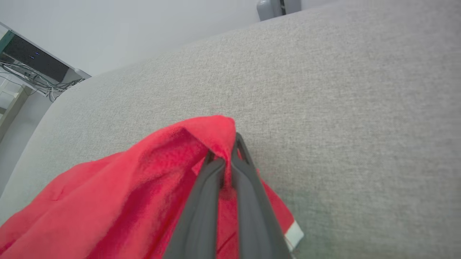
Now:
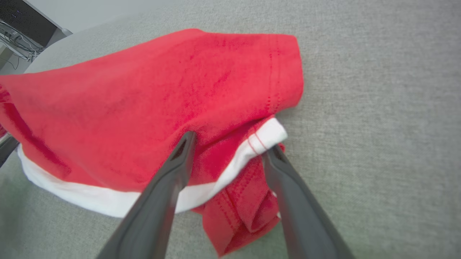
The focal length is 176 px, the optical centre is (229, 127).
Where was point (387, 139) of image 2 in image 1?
[378, 221]
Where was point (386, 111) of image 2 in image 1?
[377, 188]
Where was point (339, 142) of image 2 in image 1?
[330, 223]
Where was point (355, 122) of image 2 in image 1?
[345, 200]
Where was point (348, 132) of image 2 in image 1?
[338, 211]
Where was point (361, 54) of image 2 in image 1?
[349, 120]
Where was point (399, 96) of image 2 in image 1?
[389, 171]
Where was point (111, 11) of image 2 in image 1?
[118, 50]
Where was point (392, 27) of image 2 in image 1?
[379, 86]
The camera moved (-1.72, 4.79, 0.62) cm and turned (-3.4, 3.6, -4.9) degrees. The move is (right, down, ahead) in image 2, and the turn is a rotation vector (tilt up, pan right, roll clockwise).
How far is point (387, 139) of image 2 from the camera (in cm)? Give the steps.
Same point in image 1: (378, 221)
Lens distortion: too large to triangulate
Estimated depth ≈ 9.9 cm
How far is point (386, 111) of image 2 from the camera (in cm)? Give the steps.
Same point in image 1: (377, 188)
Lens distortion: too large to triangulate
Estimated depth ≈ 10.5 cm
